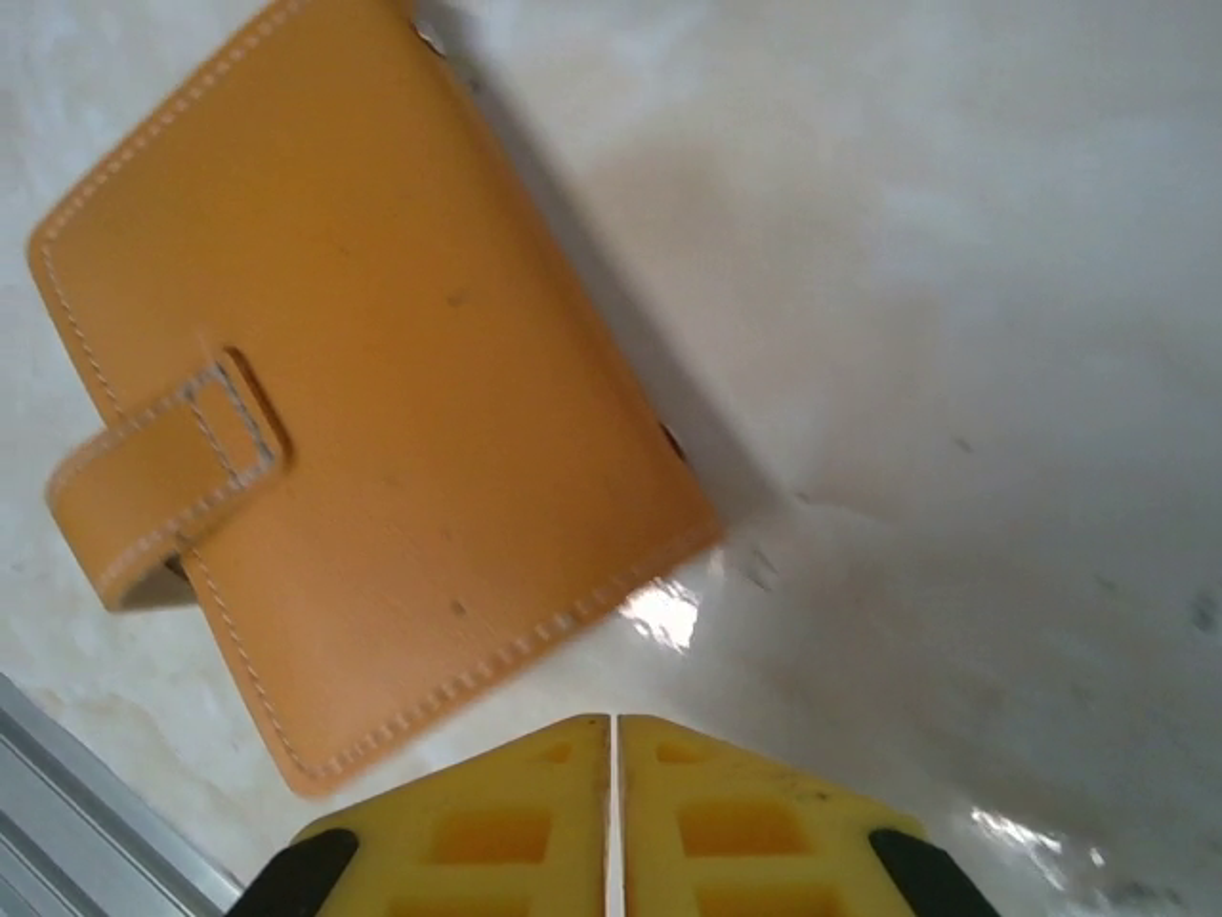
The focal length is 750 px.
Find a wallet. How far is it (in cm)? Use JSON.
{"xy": [384, 430], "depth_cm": 10.6}
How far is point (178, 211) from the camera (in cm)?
11.6
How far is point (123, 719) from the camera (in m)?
0.18
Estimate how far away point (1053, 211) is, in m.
0.09
